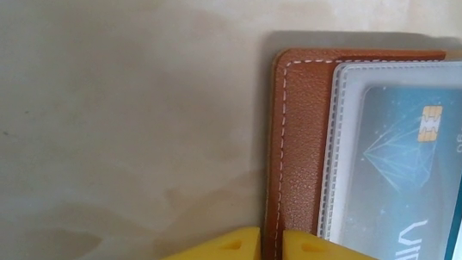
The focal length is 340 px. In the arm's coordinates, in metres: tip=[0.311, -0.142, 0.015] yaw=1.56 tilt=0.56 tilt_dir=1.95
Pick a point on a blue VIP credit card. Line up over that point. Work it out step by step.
Blue VIP credit card: at (419, 135)
Where the gripper would land: (272, 245)
Offset right in the picture ~ 0.045 m
Offset up in the picture ~ 0.028 m
Picture right, in the arm's axes = (cos(yaw), sin(yaw)) = (cos(1.56), sin(1.56)) = (0.011, 1.000)
Picture up, in the arm's axes = (-sin(yaw), cos(yaw)) = (-1.000, 0.011)
Move = offset right * picture right + offset up * picture up = 0.045 * (0.011, 1.000) + 0.028 * (-1.000, 0.011) = (-0.028, 0.045) m
Target = tip + move = (0.311, -0.142) + (-0.028, 0.045) = (0.283, -0.097) m
Distance to move = sqrt((-0.028)**2 + 0.045**2) = 0.053 m
Lined up to begin with (within 0.02 m)? 0.053 >= 0.02, so no
